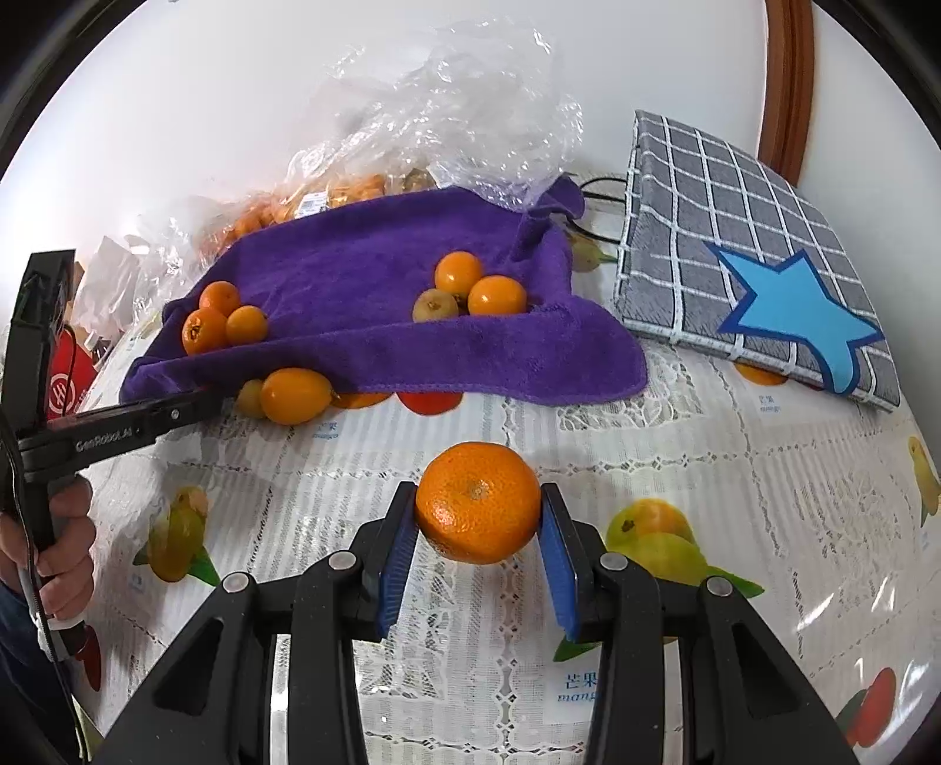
For someone standing across from the camera and looking straight back at it, is the mandarin at (x=478, y=502) to the left or right of the blue star?
Options: right | left
right

Reading the image from its top edge downward, does the blue star come after the mandarin at (x=478, y=502)?
Options: no | yes
no

If you stuck a marker halfway between the mandarin at (x=478, y=502) and the blue star, which side of the marker would the blue star be on, left or right?
Options: right | left
right

Working up from the photo's lower edge, would the mandarin at (x=478, y=502) be met sooner than the blue star?
Options: no | yes
yes

Moving at the same steady speed straight from the camera, which could the gripper reach last, the mandarin at (x=478, y=502) or the blue star?
Options: the blue star | the mandarin
the blue star

If a portrait-mode effect kept the foreground crisp and blurred the background, which of the mandarin at (x=478, y=502) or the blue star would end up sharper?
Options: the mandarin | the blue star
the mandarin

